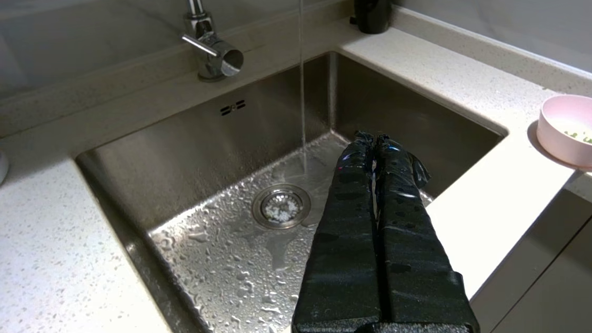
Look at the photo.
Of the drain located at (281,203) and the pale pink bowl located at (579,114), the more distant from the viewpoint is the drain.
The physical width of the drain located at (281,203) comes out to 11.3 centimeters.
